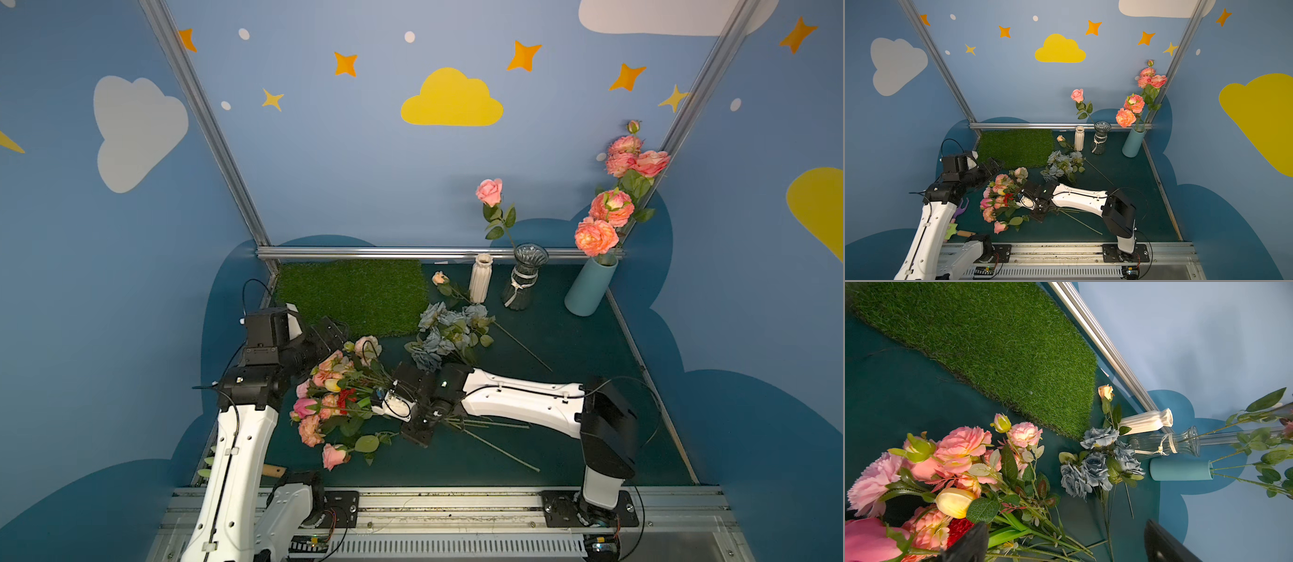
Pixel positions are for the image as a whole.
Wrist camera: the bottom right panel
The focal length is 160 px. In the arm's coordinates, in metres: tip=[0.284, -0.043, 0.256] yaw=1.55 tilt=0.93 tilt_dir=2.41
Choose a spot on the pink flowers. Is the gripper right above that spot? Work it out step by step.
Pink flowers: at (961, 447)
Spot straight below the gripper: (985, 488)
Error right in the image ≈ -0.039 m
Error up in the image ≈ 0.052 m
Image right, in the arm's axes = (cos(yaw), sin(yaw)) = (cos(1.55), sin(1.55)) = (0.021, 1.000)
Image up, in the arm's axes = (-sin(yaw), cos(yaw)) = (-1.000, 0.021)
Move = error right × image right + error up × image up = -0.039 × (0.021, 1.000) + 0.052 × (-1.000, 0.021) = (-0.053, -0.038) m
Goal = tip + move = (0.284, -0.043) + (-0.053, -0.038) = (0.231, -0.081) m
Length of the move = √((-0.053)² + (-0.038)²) = 0.065 m
Lined up (within 0.02 m)? 0.065 ≥ 0.02, so no
